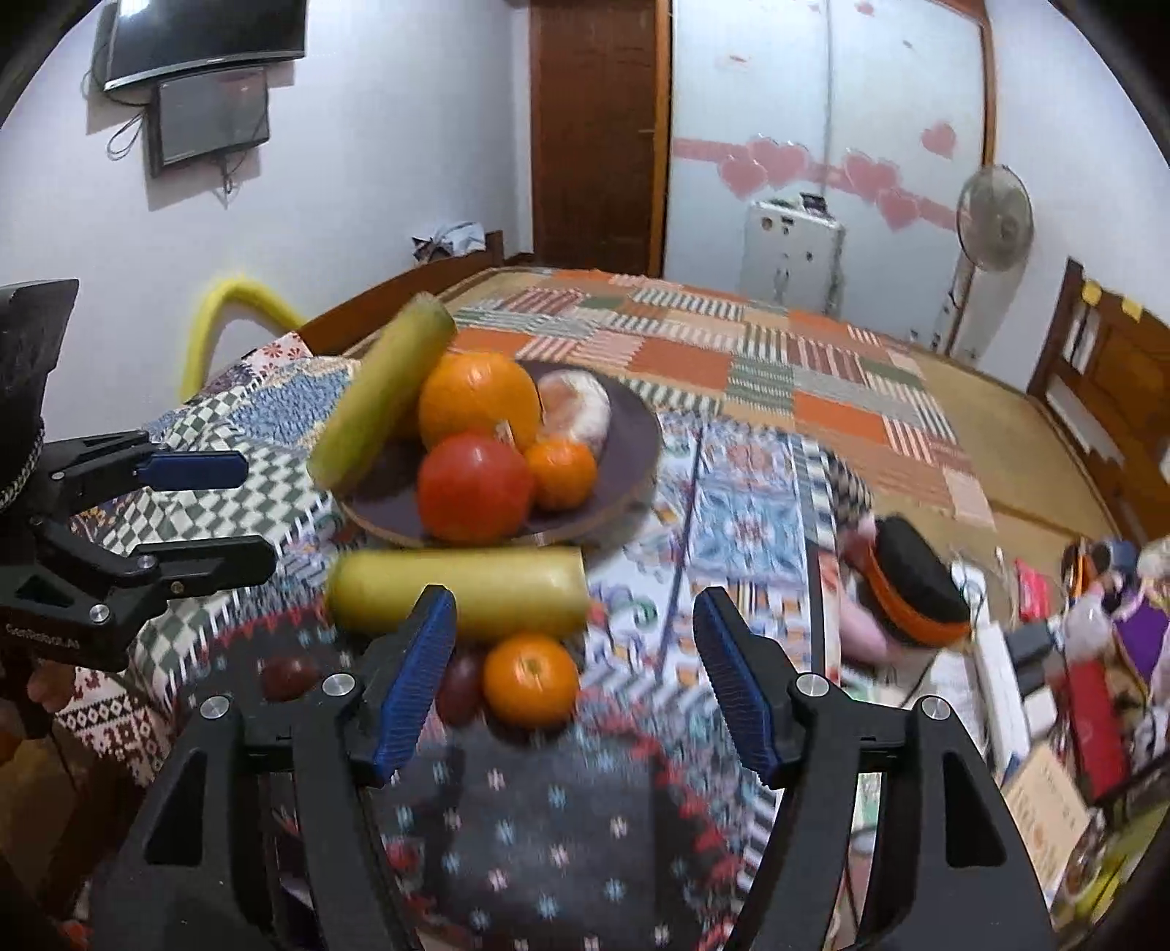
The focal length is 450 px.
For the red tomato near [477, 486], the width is 4.8 cm.
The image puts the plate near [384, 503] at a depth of 22.4 cm.
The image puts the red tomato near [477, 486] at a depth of 17.2 cm.
